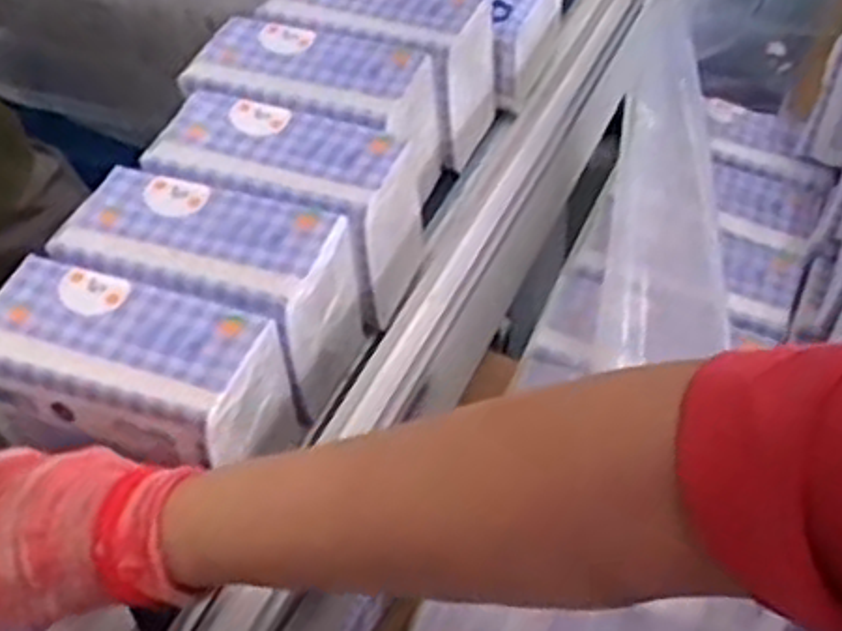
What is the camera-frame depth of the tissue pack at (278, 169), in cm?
59.0
